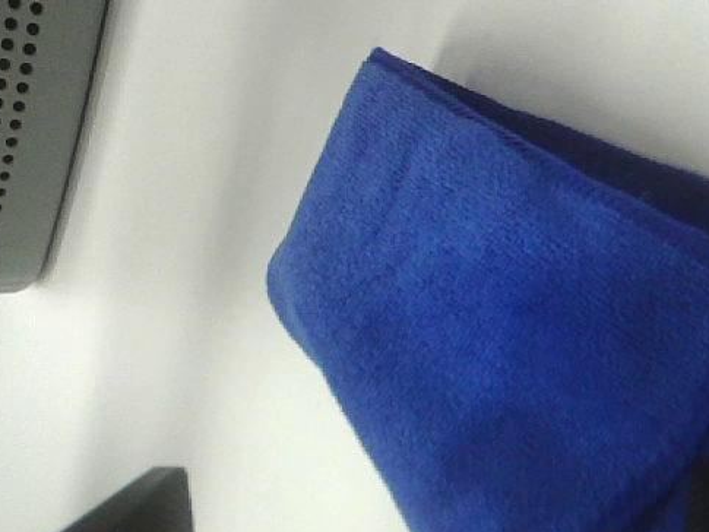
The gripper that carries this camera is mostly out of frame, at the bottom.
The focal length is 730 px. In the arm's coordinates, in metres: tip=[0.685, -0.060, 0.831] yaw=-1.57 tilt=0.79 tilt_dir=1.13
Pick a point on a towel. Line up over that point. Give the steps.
Towel: pixel (546, 317)
Going straight down, the gripper lands at: (553, 473)
Error right in the picture ≈ -0.007 m
Error up in the picture ≈ 0.031 m
Picture right, in the arm's axes = (cos(yaw), sin(yaw)) = (cos(-1.57), sin(-1.57)) = (0.001, -1.000)
Picture up, in the arm's axes = (-sin(yaw), cos(yaw)) = (1.000, 0.001)
Move = error right * picture right + error up * picture up = -0.007 * (0.001, -1.000) + 0.031 * (1.000, 0.001) = (0.031, 0.007) m
Target = tip + move = (0.685, -0.060) + (0.031, 0.007) = (0.716, -0.053) m
Length of the move = sqrt(0.031^2 + 0.007^2) = 0.032 m
Lined up before the move (within 0.02 m)? 0.032 >= 0.02, so no
